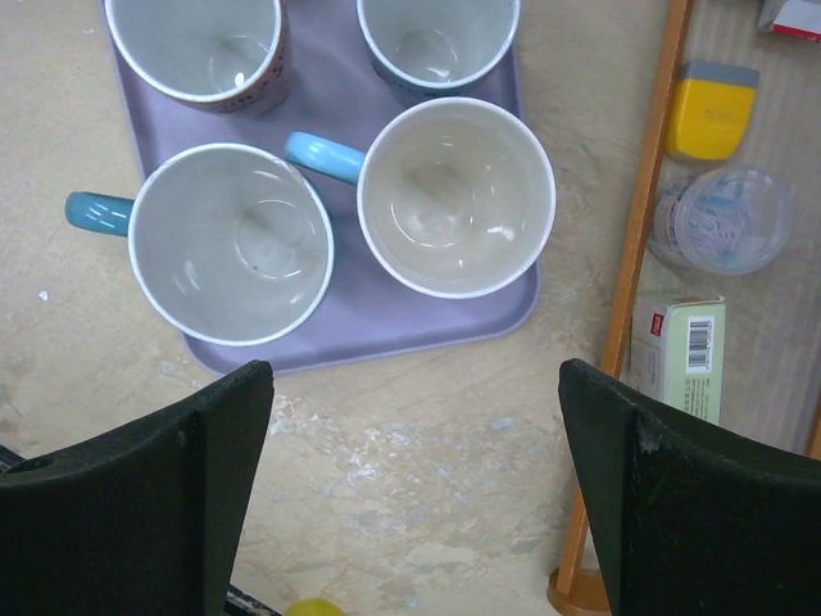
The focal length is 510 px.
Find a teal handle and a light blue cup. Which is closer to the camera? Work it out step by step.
Teal handle: pixel (90, 211), depth ~ 20.8 cm
Light blue cup: pixel (434, 48), depth ~ 29.1 cm
Depths: 20.8 < 29.1
Answer: teal handle
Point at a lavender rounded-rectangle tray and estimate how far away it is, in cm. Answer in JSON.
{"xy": [368, 315], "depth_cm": 31.7}
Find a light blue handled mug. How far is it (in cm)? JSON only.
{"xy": [454, 182], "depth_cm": 30.1}
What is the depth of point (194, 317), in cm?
21.5
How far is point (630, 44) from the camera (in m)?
0.304
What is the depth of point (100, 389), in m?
0.314
